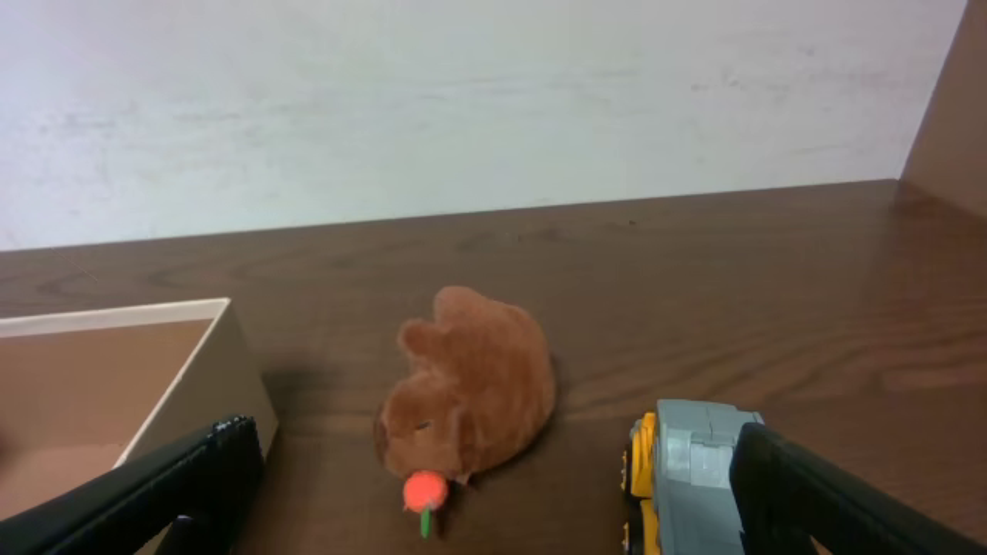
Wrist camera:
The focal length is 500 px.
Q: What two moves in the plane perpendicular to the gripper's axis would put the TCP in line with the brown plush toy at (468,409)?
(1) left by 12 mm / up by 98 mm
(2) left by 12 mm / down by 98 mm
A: 2
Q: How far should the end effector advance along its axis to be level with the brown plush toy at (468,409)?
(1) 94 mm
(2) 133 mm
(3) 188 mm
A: 2
